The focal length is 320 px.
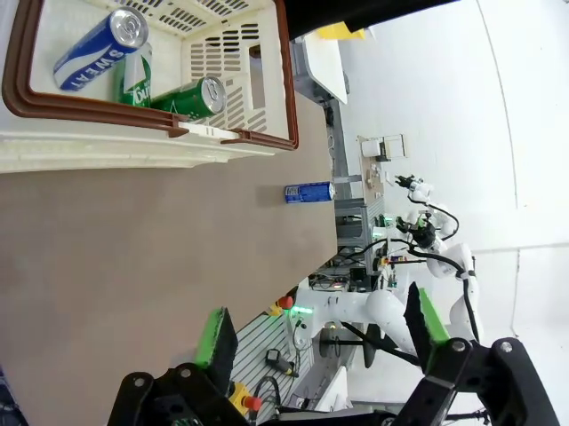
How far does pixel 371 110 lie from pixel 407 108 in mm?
529

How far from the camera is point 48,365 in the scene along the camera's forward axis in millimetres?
280

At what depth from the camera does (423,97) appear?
392.0 centimetres

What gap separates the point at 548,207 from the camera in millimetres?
3478

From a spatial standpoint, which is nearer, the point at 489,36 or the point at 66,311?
the point at 66,311

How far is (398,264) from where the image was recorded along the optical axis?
10.765 feet

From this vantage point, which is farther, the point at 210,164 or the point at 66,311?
the point at 210,164

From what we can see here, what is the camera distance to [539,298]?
3732 millimetres

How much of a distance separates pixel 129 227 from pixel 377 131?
14.415ft

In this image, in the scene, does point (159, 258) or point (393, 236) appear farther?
point (393, 236)

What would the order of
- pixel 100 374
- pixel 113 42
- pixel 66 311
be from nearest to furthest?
pixel 113 42, pixel 66 311, pixel 100 374

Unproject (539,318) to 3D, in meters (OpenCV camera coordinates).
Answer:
(3.853, 1.386, 3.772)

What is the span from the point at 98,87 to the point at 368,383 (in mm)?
4414

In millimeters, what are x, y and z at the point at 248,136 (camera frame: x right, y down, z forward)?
(-44, -99, 334)

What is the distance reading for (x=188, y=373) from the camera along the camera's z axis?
0.098m

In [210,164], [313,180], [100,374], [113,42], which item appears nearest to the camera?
[113,42]

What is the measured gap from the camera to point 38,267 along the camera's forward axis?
0.287 m

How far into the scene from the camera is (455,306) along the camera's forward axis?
3.410ft

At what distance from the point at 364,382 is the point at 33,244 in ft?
14.434

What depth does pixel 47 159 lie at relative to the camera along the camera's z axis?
25.3 cm

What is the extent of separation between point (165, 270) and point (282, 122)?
0.289 m

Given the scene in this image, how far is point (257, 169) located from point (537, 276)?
4812 mm

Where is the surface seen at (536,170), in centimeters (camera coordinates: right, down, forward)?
(340.0, -79.6, 346.5)
